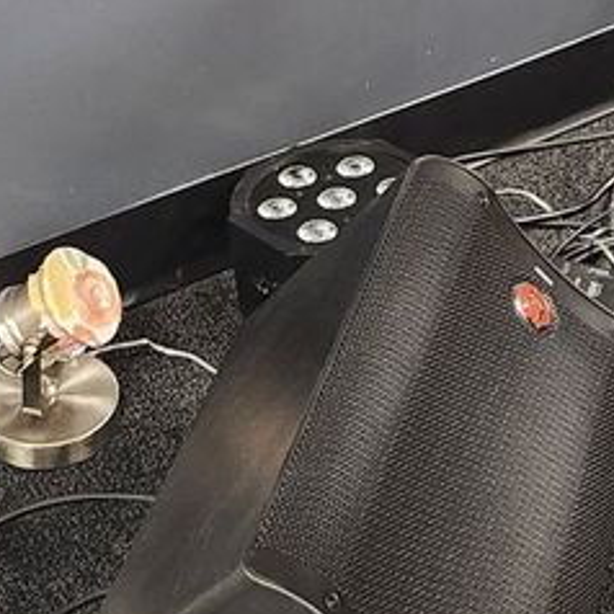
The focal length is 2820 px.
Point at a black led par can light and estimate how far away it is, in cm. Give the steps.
Pixel: (308, 210)
Opposite edges: (233, 264), (393, 148)
Size in pixels = √((393 - 233)² + (264 - 148)²) = 198 px
Real size ≈ 16.8 cm
Distance from the camera = focal length · real size / size in pixels = 2820 · 16.8 / 198 = 239.3 cm
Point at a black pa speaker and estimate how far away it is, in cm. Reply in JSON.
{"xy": [383, 545], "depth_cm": 190.9}
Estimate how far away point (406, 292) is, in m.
2.03
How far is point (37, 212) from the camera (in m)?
2.40
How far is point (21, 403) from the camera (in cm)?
235.2
